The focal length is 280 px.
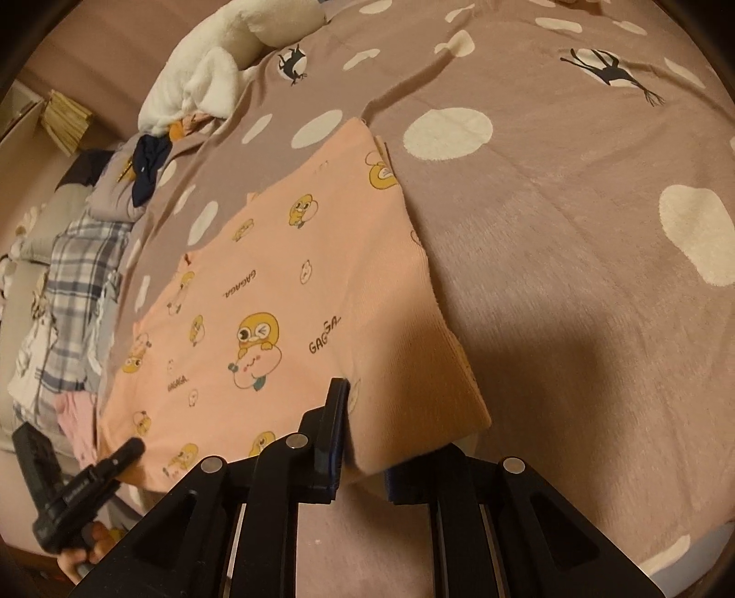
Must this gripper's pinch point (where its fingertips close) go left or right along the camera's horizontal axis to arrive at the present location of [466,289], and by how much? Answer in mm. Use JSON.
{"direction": "right", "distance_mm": 43}

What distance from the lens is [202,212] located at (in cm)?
31.6

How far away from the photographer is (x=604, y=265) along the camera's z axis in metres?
0.090

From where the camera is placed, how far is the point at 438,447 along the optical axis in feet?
0.243

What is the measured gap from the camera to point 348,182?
152 millimetres

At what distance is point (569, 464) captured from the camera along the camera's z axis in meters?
0.075

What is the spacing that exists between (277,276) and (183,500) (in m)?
0.131

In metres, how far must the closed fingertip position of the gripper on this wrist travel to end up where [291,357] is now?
0.044

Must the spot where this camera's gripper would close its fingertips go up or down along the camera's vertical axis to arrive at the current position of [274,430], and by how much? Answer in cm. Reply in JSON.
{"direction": "down", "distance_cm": 2.2}

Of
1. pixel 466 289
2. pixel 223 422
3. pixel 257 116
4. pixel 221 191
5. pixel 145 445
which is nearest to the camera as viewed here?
pixel 466 289

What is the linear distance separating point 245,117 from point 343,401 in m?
0.542

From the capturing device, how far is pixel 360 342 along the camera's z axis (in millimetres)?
105

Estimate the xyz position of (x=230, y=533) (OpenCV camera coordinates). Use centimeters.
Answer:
(-3.5, 5.6, 5.0)

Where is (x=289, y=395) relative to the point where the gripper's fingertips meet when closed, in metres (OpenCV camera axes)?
(-0.040, 0.003, 0.005)

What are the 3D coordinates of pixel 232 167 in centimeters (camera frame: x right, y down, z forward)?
(-18.5, -20.5, 32.1)

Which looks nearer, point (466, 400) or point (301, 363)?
point (466, 400)

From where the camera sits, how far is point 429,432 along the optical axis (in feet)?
0.246

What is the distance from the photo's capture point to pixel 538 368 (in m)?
0.094

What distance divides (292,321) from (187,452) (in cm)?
13.0

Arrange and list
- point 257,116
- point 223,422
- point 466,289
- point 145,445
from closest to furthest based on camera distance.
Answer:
point 466,289 → point 223,422 → point 145,445 → point 257,116

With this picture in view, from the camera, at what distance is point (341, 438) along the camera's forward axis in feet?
0.280

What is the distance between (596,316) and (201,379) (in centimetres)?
22.7

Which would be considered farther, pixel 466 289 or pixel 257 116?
pixel 257 116

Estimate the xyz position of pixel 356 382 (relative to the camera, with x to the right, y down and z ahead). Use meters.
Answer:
(-0.004, 0.024, 0.100)

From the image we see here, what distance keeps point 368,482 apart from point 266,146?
1.167 feet

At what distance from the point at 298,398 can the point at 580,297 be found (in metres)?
0.136

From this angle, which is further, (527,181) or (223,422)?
(223,422)
